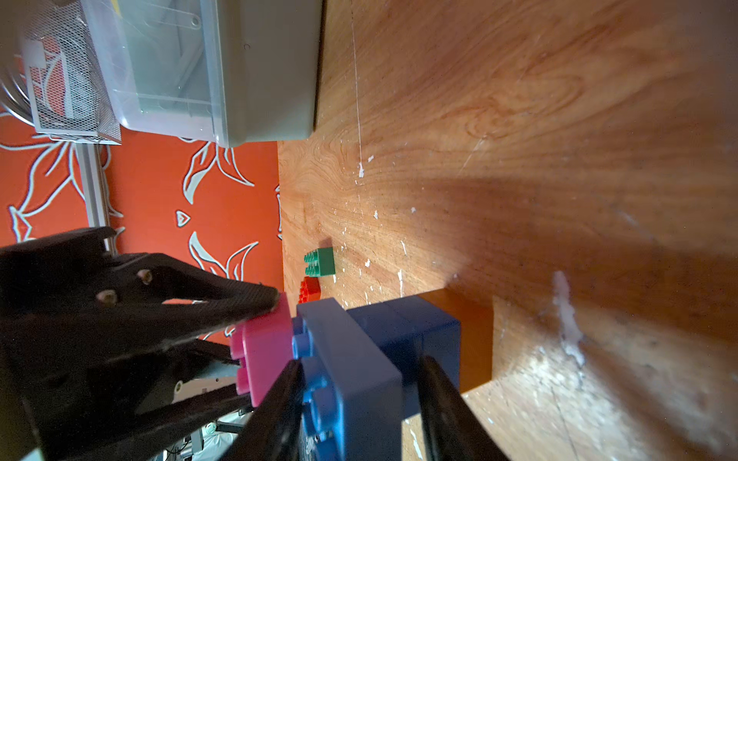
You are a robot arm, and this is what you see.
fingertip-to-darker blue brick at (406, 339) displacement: Right 1.6 centimeters, up 0.9 centimeters, forward 0.6 centimeters.
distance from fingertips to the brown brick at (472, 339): 4.9 centimeters.
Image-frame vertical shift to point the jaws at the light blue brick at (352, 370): Up.
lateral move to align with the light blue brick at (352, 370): Left 0.3 centimeters.
